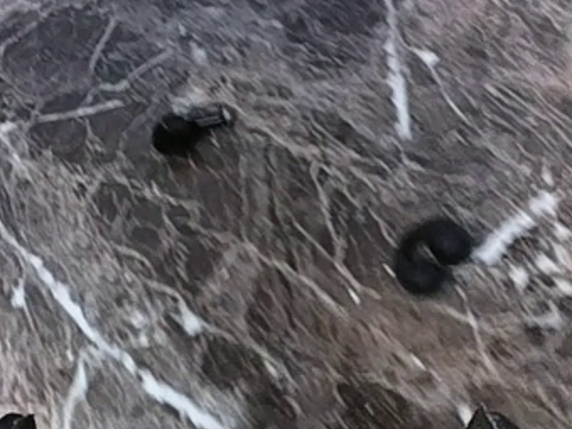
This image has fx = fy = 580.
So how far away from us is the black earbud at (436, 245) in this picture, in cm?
17.2 centimeters

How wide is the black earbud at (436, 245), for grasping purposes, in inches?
1.0 inches

